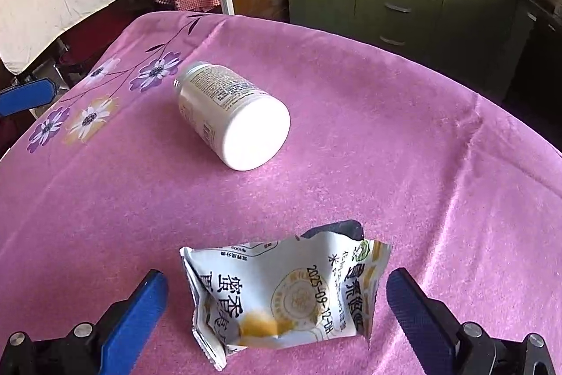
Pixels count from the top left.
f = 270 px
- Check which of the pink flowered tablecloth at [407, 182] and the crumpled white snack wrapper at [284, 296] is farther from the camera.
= pink flowered tablecloth
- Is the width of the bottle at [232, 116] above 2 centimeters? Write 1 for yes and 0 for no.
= 1
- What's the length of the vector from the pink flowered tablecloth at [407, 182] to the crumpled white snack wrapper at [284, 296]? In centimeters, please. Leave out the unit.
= 10.4
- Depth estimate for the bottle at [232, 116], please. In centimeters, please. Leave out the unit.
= 12.7
